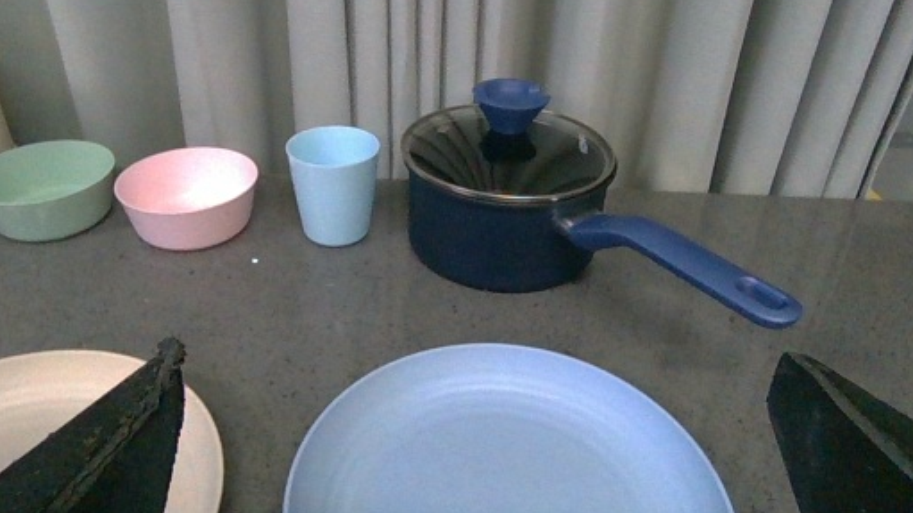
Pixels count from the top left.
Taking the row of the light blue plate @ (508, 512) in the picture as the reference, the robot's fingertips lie above it.
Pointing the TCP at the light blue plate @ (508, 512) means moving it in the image down.
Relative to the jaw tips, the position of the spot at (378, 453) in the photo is lower.
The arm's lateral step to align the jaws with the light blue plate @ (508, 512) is 4.3 centimetres right.
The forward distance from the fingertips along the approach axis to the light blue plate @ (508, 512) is 17.1 centimetres.
